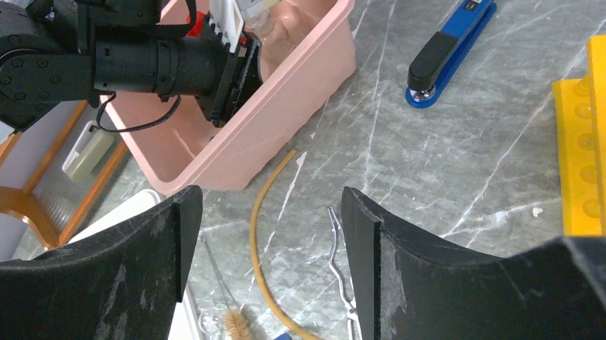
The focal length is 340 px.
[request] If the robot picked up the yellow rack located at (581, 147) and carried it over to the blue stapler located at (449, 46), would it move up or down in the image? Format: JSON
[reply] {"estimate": "up"}
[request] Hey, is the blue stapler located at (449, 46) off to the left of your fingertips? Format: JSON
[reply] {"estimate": false}
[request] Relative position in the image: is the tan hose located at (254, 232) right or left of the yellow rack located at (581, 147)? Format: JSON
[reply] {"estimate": "left"}
